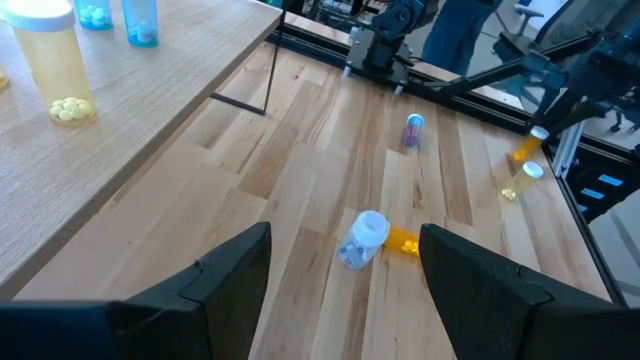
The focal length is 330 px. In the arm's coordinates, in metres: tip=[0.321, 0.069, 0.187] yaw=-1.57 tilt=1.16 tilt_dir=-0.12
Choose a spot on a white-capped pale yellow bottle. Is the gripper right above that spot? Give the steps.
White-capped pale yellow bottle: at (41, 19)
Where the gripper would land: below the picture
Offset right in the picture ≈ -0.144 m
Offset up in the picture ≈ 0.092 m
Picture right, in the arm's axes = (cos(yaw), sin(yaw)) = (cos(-1.57), sin(-1.57)) = (0.001, -1.000)
Picture up, in the arm's axes = (-sin(yaw), cos(yaw)) = (1.000, 0.001)
Move = offset right × picture right + offset up × picture up = -0.144 × (0.001, -1.000) + 0.092 × (1.000, 0.001) = (0.092, 0.144) m
Goal = tip + move = (0.321, 0.069) + (0.092, 0.144) = (0.413, 0.213) m
Length of the move = √(0.092² + 0.144²) = 0.171 m
Lined up (within 0.02 m)? 0.171 ≥ 0.02, so no
